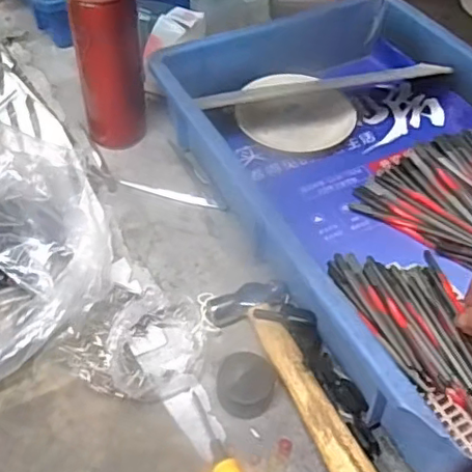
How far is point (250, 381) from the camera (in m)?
0.406
